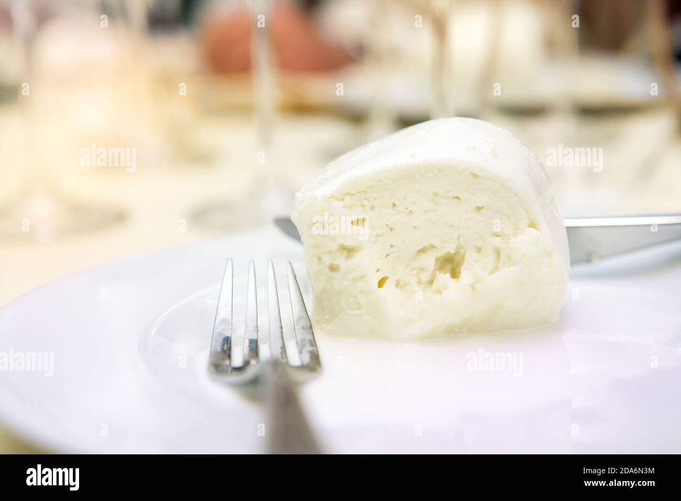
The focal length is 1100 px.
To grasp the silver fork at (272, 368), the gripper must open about one inch.
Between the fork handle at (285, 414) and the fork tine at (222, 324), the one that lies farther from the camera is the fork tine.
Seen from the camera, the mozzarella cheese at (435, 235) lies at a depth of eleven inches.
